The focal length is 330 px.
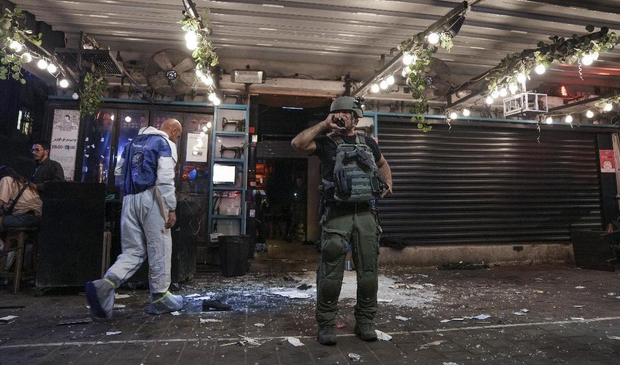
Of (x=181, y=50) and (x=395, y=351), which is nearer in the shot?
(x=395, y=351)

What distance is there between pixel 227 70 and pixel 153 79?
192 centimetres

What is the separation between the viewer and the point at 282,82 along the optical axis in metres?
8.10

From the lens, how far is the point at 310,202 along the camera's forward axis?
1119 cm

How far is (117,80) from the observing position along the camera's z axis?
7.86 meters

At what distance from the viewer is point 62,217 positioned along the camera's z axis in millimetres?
4816

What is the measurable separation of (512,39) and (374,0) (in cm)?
340

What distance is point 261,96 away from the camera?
8.55 metres

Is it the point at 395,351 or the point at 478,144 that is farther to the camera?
the point at 478,144

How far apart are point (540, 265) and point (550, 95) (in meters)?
4.74

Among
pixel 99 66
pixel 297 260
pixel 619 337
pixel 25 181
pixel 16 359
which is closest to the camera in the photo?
pixel 16 359

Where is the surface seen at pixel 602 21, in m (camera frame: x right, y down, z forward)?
(5.26, -2.90, 5.89)

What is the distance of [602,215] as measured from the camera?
9406mm

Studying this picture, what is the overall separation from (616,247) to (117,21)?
11.7 meters

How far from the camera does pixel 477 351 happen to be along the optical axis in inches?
117

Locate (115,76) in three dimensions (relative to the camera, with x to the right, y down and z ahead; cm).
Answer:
(-463, -252, 780)

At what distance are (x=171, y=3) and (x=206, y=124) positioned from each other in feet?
9.80

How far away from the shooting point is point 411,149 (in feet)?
28.9

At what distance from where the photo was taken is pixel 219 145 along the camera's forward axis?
8.04 m

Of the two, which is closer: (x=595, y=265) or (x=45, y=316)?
(x=45, y=316)

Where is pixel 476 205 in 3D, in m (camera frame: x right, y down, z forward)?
(4.55, 0.62, 8.96)

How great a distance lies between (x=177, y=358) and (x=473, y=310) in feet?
12.0

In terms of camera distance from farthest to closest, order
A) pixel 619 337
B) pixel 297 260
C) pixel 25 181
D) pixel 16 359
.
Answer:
pixel 297 260
pixel 25 181
pixel 619 337
pixel 16 359
